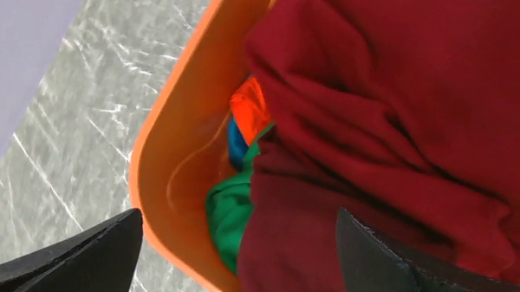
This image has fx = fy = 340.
Prompt: What is the current distance between the fingertips and the maroon cloth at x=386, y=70? Reply in plain English.
Response: Distance from the claw tips to the maroon cloth is estimated at 14.0 cm.

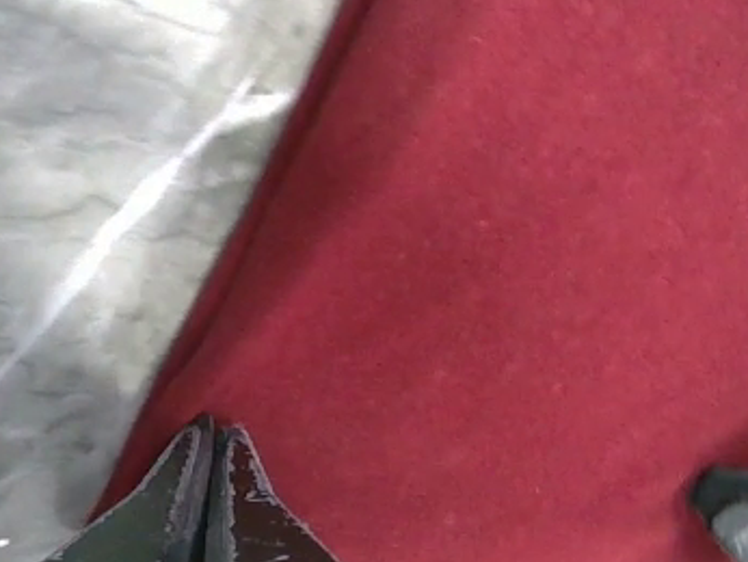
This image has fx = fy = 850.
Prompt: What is the current distance between the fingertips and the maroon cloth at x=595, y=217? Reply in plain English.
Response: Distance from the claw tips to the maroon cloth is estimated at 9.7 cm.

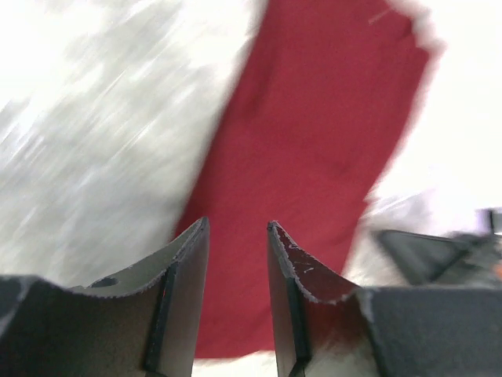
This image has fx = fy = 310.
Prompt: What is the current distance between the fingertips and the maroon cloth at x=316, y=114? Reply in plain English.
Response: Distance from the claw tips to the maroon cloth is estimated at 17.7 cm.

